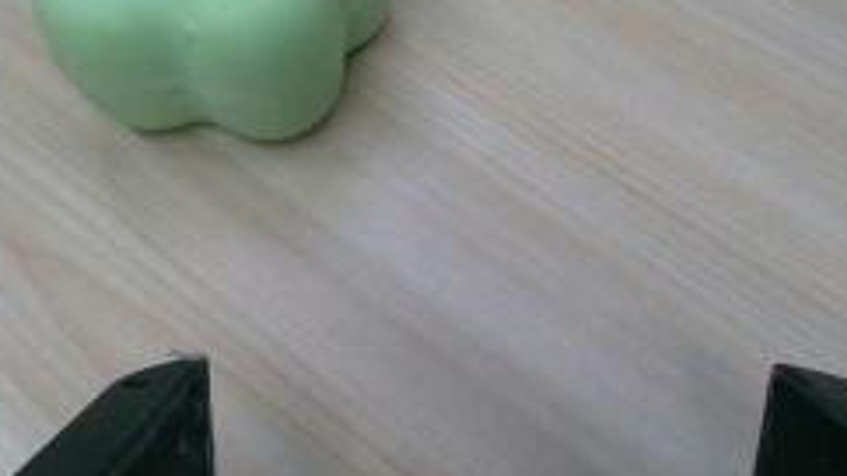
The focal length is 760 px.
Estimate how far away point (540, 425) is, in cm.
13.2
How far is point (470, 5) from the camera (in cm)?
16.0
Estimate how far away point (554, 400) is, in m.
0.133
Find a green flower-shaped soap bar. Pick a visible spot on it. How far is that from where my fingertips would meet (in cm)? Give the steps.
Where the fingertips would meet: pixel (467, 404), depth ≈ 11.2 cm
Green flower-shaped soap bar: pixel (204, 22), depth ≈ 12.0 cm
Ahead = object depth − fingertip depth = 12.0 − 11.2 = 0.8 cm
Right of the fingertips ≈ -4.1 cm
Down from the fingertips ≈ -6.0 cm
Distance = √(ahead² + right² + down²) = √(0.8² + (-4.1)² + (-6.0)²) = 7.3 cm
